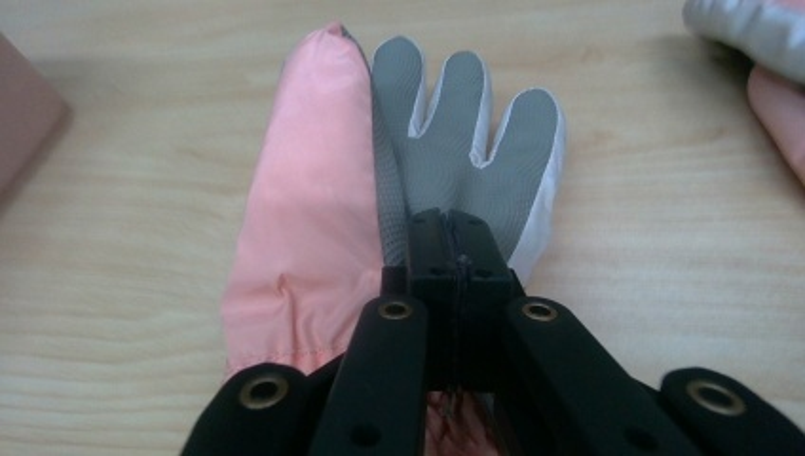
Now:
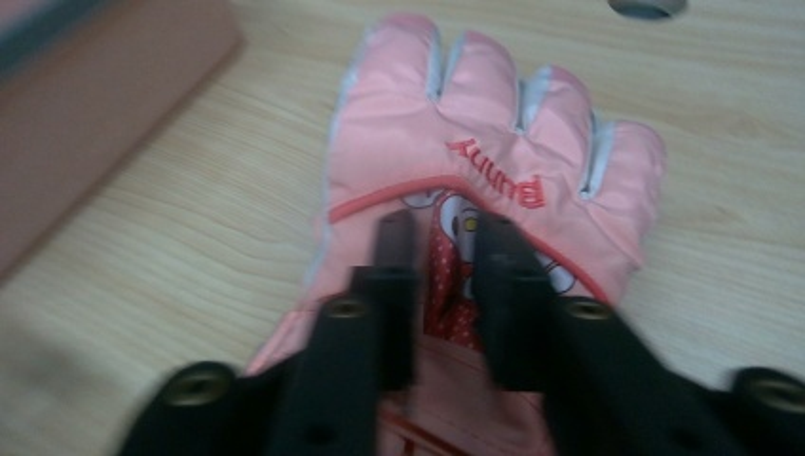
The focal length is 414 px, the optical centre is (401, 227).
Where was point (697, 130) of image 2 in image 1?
[553, 69]
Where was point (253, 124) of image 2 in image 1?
[100, 194]
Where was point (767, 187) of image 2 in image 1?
[628, 101]
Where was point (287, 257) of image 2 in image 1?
[171, 327]
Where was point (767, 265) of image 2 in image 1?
[652, 170]
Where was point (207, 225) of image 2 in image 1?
[65, 323]
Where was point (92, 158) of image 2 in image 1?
out of view
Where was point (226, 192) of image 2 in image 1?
[82, 278]
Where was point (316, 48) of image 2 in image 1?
[156, 96]
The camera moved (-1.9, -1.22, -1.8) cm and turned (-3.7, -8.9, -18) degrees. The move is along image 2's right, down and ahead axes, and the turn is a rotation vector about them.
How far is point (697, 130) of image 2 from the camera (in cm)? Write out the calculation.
Match in image 1: (553, 69)
Lens distortion: small
With the camera's turn undone = (553, 69) rotated by (3.7, 8.9, 18) degrees = (687, 95)
Disparity in y = 95 - 130 = -35 px
Pixels from centre = 95 - 227 = -132 px
Depth = (focal length * move down - pixels from centre * move ahead) / disparity = (414 * (-1.22) - (-132) * (-1.8)) / (-35) = (-505.08 - 237.6) / (-35) = -742.68 / (-35) = 21.2 cm
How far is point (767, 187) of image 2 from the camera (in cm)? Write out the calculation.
Match in image 1: (628, 101)
Lens distortion: small
With the camera's turn undone = (628, 101) rotated by (3.7, 8.9, 18) degrees = (762, 153)
Disparity in y = 153 - 187 = -34 px
Pixels from centre = 153 - 227 = -74 px
Depth = (focal length * move down - pixels from centre * move ahead) / disparity = (414 * (-1.22) - (-74) * (-1.8)) / (-34) = (-505.08 - 133.2) / (-34) = -638.28 / (-34) = 18.8 cm
